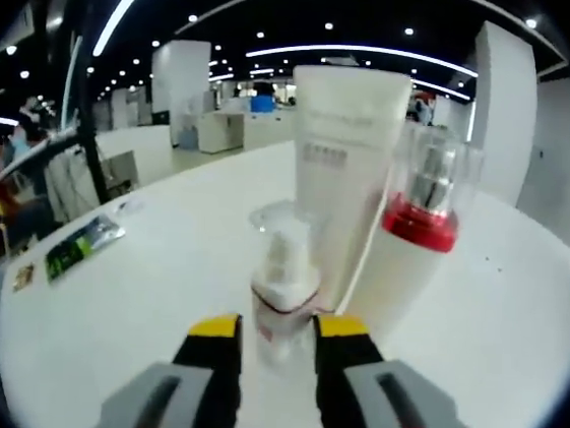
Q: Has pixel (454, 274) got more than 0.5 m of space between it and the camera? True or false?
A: False.
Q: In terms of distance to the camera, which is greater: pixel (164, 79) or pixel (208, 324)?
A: Pixel (164, 79).
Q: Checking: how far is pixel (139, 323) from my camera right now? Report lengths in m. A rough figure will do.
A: 0.15 m.
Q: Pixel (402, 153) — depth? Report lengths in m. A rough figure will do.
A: 0.08 m.
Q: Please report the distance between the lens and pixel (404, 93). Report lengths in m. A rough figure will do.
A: 0.07 m.
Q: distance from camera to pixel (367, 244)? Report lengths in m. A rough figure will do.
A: 0.10 m.
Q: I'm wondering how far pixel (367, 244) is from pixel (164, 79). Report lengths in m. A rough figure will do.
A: 4.73 m.
